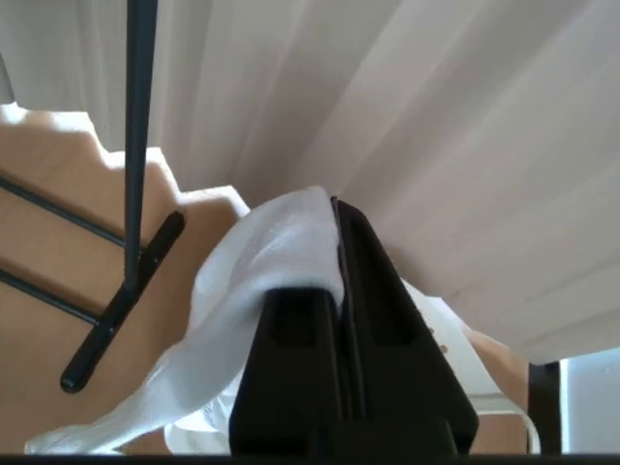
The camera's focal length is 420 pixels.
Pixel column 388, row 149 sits 0.711 metres from the camera.
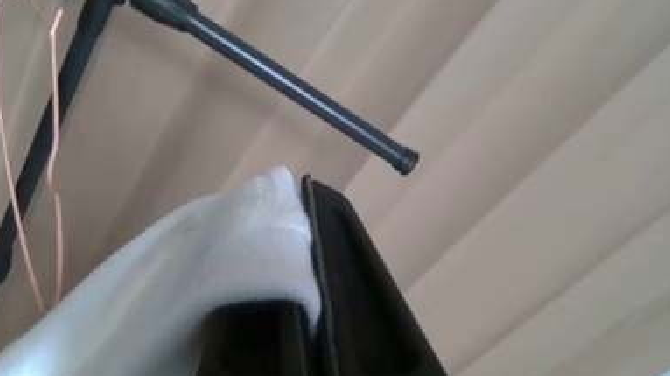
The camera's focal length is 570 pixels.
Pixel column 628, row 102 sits 0.780 metres from the camera.
